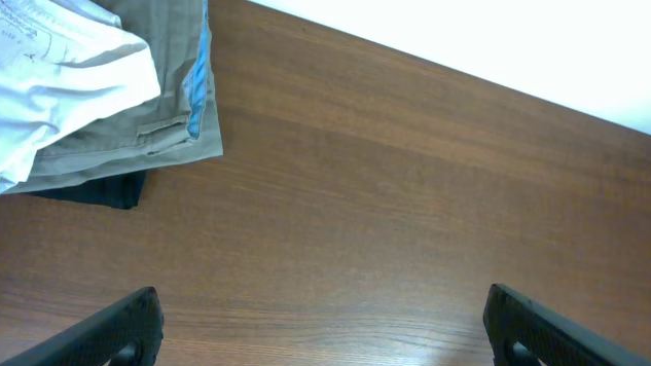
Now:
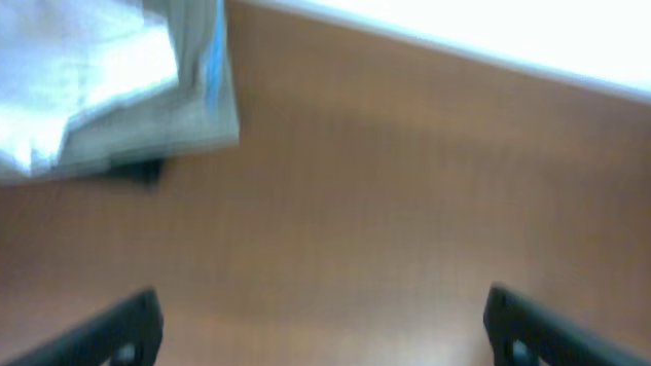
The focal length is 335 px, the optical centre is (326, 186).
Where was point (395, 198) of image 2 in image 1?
[372, 217]
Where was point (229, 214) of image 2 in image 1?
[210, 231]
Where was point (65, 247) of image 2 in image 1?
[36, 264]
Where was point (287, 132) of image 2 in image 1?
[270, 147]
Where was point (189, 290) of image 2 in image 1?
[169, 306]
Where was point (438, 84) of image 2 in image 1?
[420, 103]
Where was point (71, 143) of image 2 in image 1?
[42, 160]
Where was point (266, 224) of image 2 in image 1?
[247, 241]
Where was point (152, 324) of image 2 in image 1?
on the gripper
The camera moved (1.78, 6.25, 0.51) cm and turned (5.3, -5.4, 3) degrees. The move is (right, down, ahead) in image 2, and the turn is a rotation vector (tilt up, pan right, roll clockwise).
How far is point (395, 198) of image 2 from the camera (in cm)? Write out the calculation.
In image 1: (372, 217)
Lens distortion: small
With the camera's turn undone = (372, 217) rotated by (-5.3, 5.4, -3) degrees = (408, 246)
Shift in y = 246 - 198 = 48 px
Pixels from centre = 246 - 186 = 60 px
Depth = (focal length · move down - pixels from centre · move ahead) / shift = (335 · 6.25 - 60 · 0.51) / 48 = (2093.75 - 30.6) / 48 = 2063.15 / 48 = 43.0 cm
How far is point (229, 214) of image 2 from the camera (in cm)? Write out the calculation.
In image 1: (210, 231)
Lens distortion: small
With the camera's turn undone = (210, 231) rotated by (-5.3, 5.4, -3) degrees = (246, 267)
Shift in y = 267 - 214 = 53 px
Pixels from centre = 267 - 186 = 81 px
Depth = (focal length · move down - pixels from centre · move ahead) / shift = (335 · 6.25 - 81 · 0.51) / 53 = (2093.75 - 41.31) / 53 = 2052.44 / 53 = 38.7 cm
